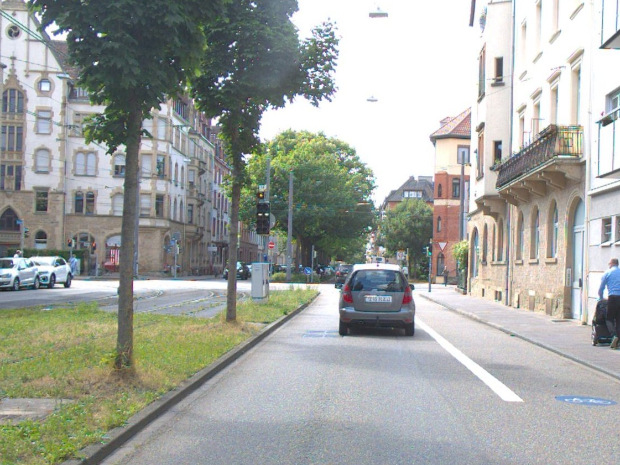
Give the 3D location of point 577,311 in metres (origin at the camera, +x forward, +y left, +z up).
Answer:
(26.63, -8.15, -2.30)

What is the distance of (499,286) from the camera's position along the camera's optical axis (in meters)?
40.1

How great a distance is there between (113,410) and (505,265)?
105 ft

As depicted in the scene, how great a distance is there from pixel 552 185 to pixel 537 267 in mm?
4335

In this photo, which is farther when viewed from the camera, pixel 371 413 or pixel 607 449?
pixel 371 413

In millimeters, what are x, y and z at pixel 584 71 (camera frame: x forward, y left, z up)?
(25664, -8014, 4500)

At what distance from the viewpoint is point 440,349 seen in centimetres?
1662

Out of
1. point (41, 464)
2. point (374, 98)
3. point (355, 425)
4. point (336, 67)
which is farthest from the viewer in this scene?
point (374, 98)

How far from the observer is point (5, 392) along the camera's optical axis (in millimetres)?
9829

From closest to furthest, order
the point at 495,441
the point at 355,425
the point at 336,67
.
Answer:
the point at 495,441
the point at 355,425
the point at 336,67

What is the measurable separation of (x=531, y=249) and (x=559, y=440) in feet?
85.9

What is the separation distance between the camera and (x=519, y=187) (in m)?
33.5

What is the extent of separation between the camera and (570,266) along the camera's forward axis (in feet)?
89.5

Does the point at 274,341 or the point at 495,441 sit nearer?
the point at 495,441

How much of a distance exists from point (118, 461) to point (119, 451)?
33 cm

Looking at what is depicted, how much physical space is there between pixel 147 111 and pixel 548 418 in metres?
5.90

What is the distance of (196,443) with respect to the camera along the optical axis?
763 cm

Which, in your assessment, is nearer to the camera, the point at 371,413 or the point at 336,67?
the point at 371,413

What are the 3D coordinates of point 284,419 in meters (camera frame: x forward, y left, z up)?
(8.70, 0.24, -1.73)

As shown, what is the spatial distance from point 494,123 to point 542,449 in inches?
1295

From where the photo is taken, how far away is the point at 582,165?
2556cm

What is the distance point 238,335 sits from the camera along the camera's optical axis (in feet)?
57.4

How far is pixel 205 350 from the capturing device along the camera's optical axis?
14506 mm
